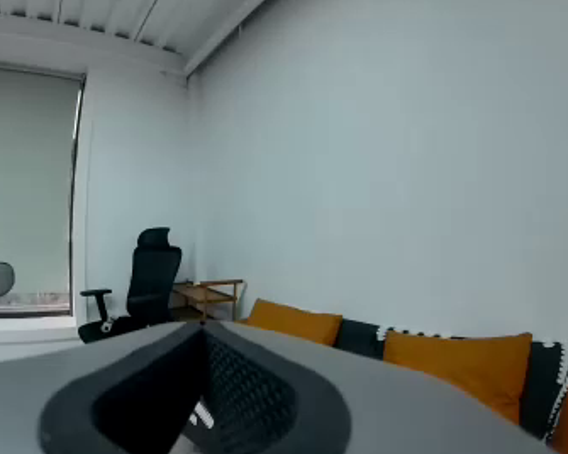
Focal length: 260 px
Report the depth value at the spot at pixel (65, 268). Tell me briefly.

The depth is 151 centimetres.

Could you estimate how far the spot at pixel (229, 236) is from the camera? Tell me briefly.

About 184 centimetres from the camera.

Which of the spot at pixel (226, 90) and the spot at pixel (326, 151) is at the greater distance from the camera? Tell me briefly.

The spot at pixel (226, 90).

Give the depth of the spot at pixel (361, 200) relative to the camera. Tell me briefly.

Estimated at 121 centimetres.

Roughly how far is the spot at pixel (326, 151) from the spot at pixel (77, 193) in the actual scene? Tell me briefly.

Around 174 centimetres.

In the actual world, the spot at pixel (226, 90) is how far from the spot at pixel (287, 46)? Tell me briefly.

Best guess: 65 centimetres.

How far does the camera sit from the spot at pixel (77, 193)? Tell me briefly.

Looks like 145 centimetres.

